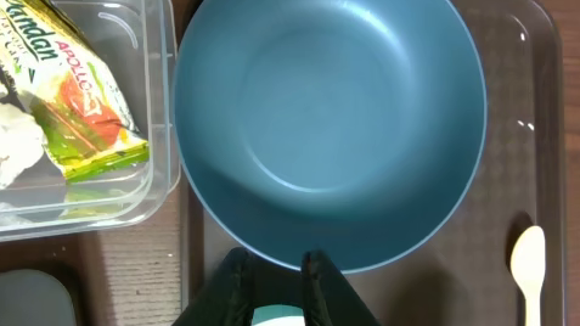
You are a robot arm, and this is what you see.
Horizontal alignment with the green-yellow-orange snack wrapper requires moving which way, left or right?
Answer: left
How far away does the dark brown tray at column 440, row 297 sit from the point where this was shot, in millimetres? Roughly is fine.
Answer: 305
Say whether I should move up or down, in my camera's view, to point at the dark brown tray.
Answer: down
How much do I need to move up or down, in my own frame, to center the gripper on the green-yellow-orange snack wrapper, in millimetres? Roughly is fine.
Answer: up: 1
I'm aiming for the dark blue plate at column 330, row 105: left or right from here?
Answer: right
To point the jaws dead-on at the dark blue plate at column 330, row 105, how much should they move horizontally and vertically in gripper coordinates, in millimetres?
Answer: right: 40 and down: 37
